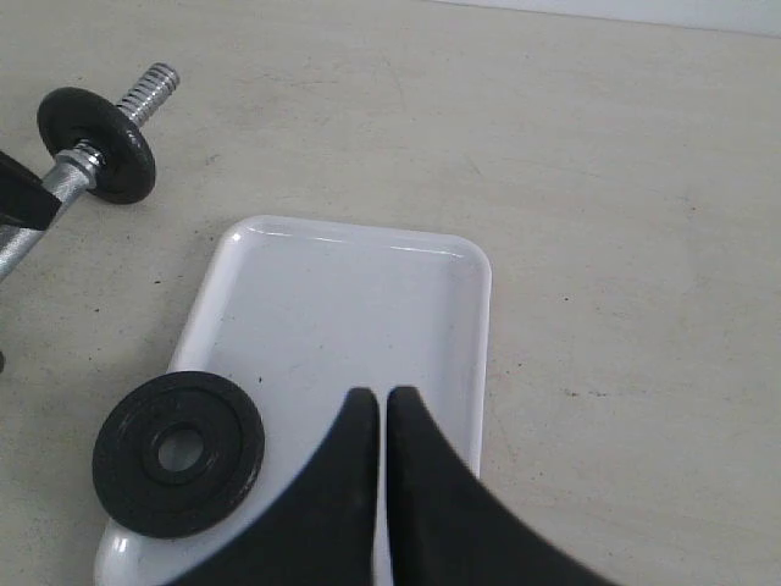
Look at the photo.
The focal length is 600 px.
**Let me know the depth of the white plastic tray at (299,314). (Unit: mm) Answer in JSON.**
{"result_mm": 409}

